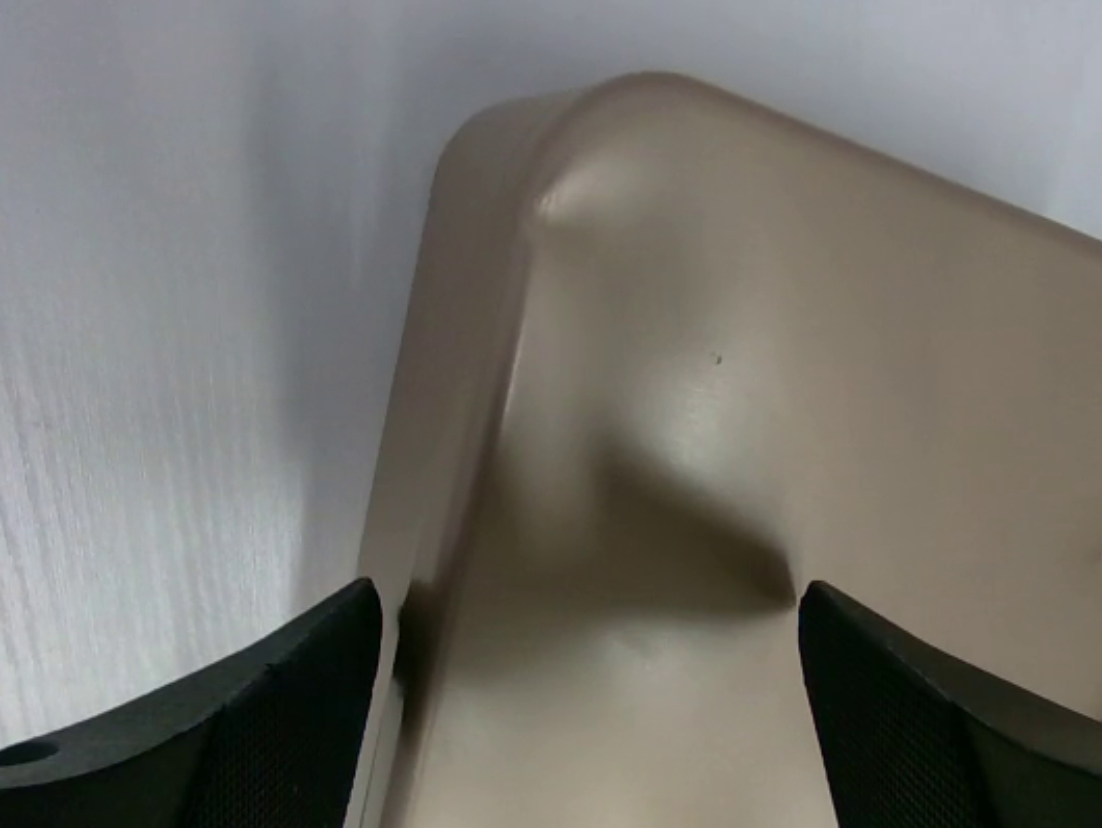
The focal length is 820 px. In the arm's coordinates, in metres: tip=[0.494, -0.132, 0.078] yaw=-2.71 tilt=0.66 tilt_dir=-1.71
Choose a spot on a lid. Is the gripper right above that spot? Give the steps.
Lid: at (816, 415)
Going straight down, the gripper lands at: (588, 601)
Gap right in the image ≈ 0.037 m
Gap up in the image ≈ 0.034 m
Image right, in the arm's axes = (cos(yaw), sin(yaw)) = (cos(-2.71), sin(-2.71)) = (-0.908, -0.418)
Image up, in the arm's axes = (-sin(yaw), cos(yaw)) = (0.418, -0.908)
Move = gap right · image right + gap up · image up = 0.037 · (-0.908, -0.418) + 0.034 · (0.418, -0.908) = (-0.019, -0.046) m
New position = tip + move = (0.494, -0.132) + (-0.019, -0.046) = (0.475, -0.178) m
Length of the move = √((-0.019)² + (-0.046)²) = 0.050 m
Lined up (within 0.02 m)? 0.050 ≥ 0.02, so no
